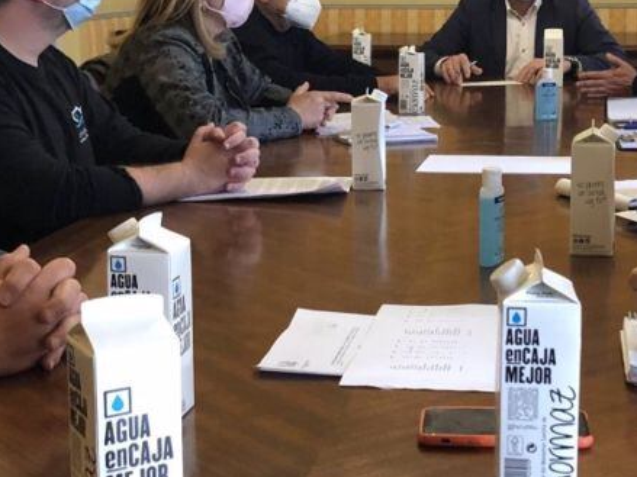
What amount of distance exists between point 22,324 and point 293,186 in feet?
3.62

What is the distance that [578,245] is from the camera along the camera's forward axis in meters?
1.87

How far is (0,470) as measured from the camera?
1.16 m

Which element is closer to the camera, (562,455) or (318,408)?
(562,455)

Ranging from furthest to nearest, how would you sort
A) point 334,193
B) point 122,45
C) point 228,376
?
point 122,45
point 334,193
point 228,376

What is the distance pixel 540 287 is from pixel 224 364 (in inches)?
20.9

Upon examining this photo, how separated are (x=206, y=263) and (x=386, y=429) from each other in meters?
0.74

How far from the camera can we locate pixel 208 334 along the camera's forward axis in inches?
60.8

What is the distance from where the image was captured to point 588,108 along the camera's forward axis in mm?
3832

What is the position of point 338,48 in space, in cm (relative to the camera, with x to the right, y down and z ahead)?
(11, -100, 659)

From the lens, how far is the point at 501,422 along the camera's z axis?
102cm

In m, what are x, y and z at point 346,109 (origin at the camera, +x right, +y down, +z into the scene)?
(0.09, -0.41, 3.94)

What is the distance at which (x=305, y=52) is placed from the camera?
15.2 feet

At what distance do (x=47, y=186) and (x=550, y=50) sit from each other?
2.11 meters

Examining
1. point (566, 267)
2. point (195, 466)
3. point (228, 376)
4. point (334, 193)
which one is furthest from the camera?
point (334, 193)

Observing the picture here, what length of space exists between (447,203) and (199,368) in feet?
3.23

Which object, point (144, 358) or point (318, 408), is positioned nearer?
point (144, 358)

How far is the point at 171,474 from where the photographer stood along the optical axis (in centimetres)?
94

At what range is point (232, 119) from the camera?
129 inches

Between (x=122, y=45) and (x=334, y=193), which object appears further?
(x=122, y=45)

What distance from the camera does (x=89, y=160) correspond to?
2723 millimetres

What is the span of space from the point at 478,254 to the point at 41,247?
0.73 metres

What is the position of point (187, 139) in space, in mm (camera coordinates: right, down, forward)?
(-332, -254, 3230)
